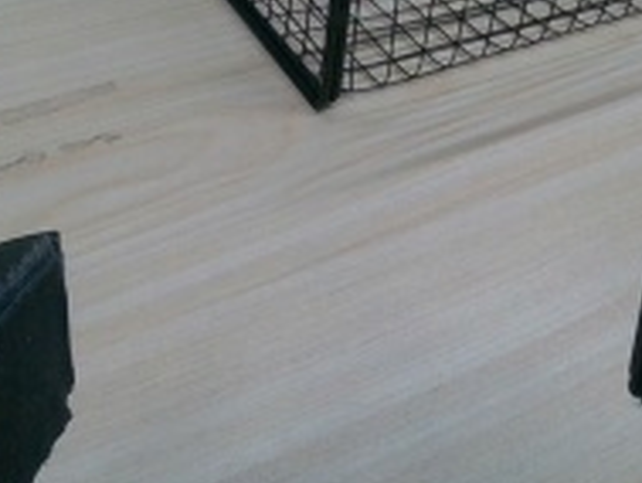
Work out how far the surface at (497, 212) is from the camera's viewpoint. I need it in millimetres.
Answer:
218 mm
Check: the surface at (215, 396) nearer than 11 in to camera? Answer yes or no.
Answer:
yes
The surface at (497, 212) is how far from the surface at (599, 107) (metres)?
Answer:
0.067 m
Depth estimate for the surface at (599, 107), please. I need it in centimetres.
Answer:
25.3 cm
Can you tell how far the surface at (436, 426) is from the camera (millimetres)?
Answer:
171 mm
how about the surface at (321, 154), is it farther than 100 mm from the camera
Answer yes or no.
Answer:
yes
